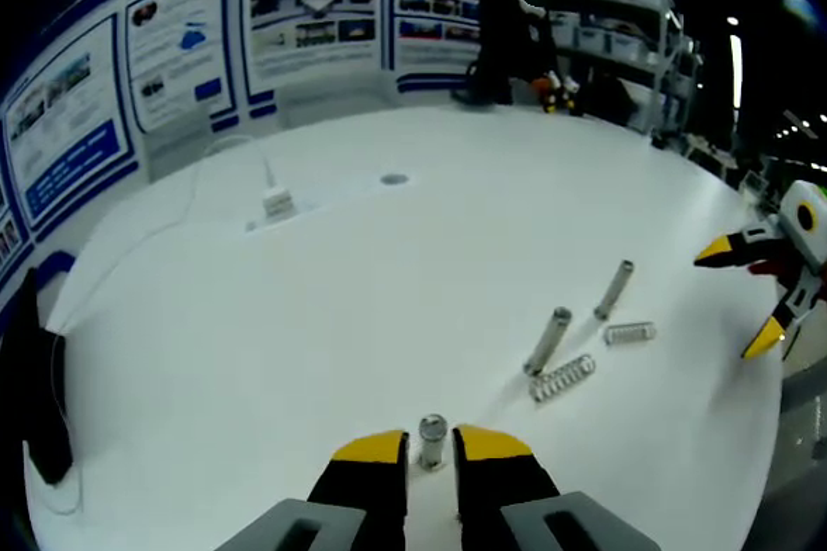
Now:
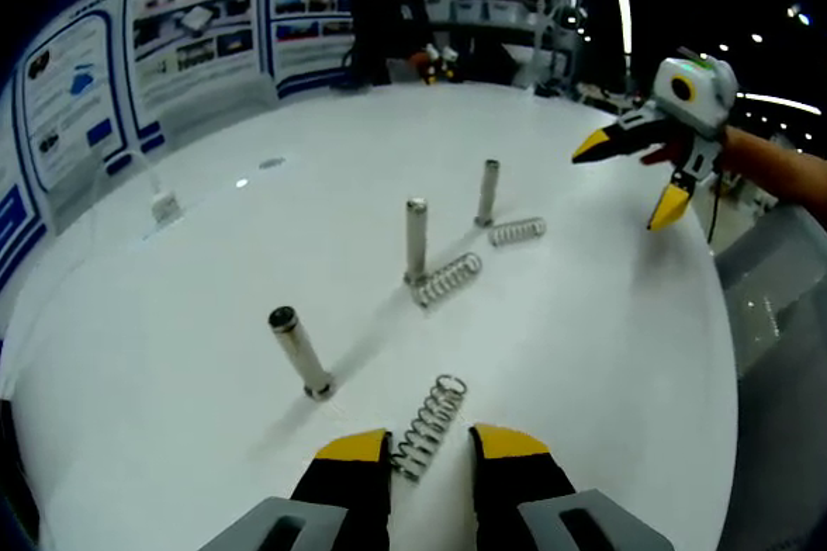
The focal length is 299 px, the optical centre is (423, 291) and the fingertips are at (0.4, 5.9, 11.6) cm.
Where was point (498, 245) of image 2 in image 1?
[611, 344]
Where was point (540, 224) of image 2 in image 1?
[650, 329]
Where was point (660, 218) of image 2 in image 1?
[753, 350]
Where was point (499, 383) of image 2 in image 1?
[584, 477]
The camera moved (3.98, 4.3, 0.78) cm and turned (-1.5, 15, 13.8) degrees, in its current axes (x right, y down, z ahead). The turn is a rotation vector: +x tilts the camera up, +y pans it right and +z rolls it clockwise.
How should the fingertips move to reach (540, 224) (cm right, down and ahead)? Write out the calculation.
In image 1: (650, 329)
Lens distortion: noticeable, but triangulation still works here
With the camera's turn undone = (650, 329) rotated by (1.5, -15, -13.8) degrees = (547, 277)
Disparity in y = 277 - 224 = 53 px
Pixels from centre = 277 - 291 = -14 px
Depth = (focal length * move down - pixels from centre * move ahead) / disparity = (299 * 4.3 - (-14) * 0.78) / 53 = (1285.7 - (-10.92)) / 53 = 1296.62 / 53 = 24.5 cm
Right of the camera ≈ 10.3 cm
Down from the camera ≈ -5.9 cm
Offset = (right, down, depth) - fingertips = (10.3, -5.9, 24.5) - (0.4, 5.9, 11.6) = (9.9, -11.8, 12.9) cm
Between the fingers? no
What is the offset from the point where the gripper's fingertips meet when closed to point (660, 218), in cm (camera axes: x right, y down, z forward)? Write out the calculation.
In image 1: (753, 350)
Lens distortion: too large to triangulate
Estimated depth ≈ 17.4 cm
Right of the camera ≈ 18.4 cm
Down from the camera ≈ -5.7 cm
Offset = (right, down, depth) - fingertips = (18.4, -5.7, 17.4) - (0.4, 5.9, 11.6) = (18.0, -11.6, 5.8) cm
Between the fingers? no
